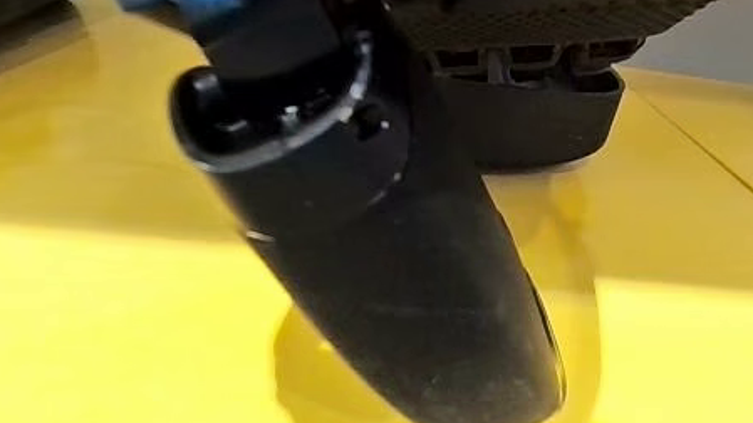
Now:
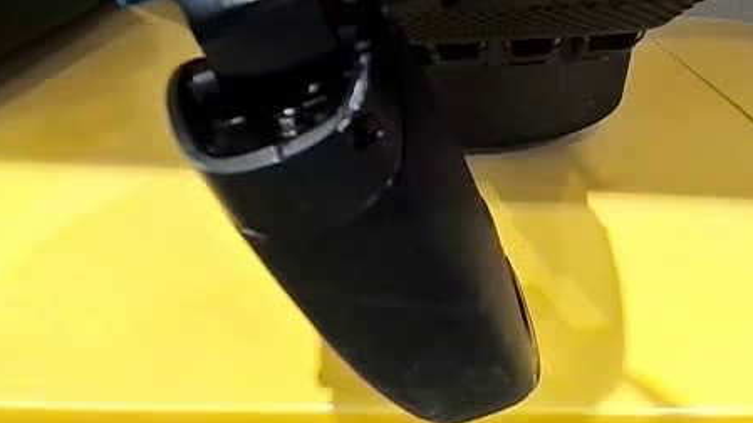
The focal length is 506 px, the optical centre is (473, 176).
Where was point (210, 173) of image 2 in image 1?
on the gripper
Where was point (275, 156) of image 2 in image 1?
moved
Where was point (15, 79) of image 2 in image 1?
out of view
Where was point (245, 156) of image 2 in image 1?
on the gripper
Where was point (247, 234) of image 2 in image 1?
on the gripper
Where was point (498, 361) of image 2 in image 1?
on the gripper
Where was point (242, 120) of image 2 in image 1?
on the gripper
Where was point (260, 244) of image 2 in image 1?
on the gripper
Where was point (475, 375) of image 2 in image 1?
on the gripper
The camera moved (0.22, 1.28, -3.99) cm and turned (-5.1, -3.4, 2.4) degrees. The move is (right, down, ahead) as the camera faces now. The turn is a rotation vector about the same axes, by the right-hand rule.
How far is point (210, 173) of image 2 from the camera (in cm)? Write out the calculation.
In image 1: it moves with the camera, so can't triangulate
Depth by eye ≈ 5.6 cm
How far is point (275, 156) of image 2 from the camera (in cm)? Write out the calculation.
In image 1: it moved, so can't triangulate
Depth by eye ≈ 5.3 cm
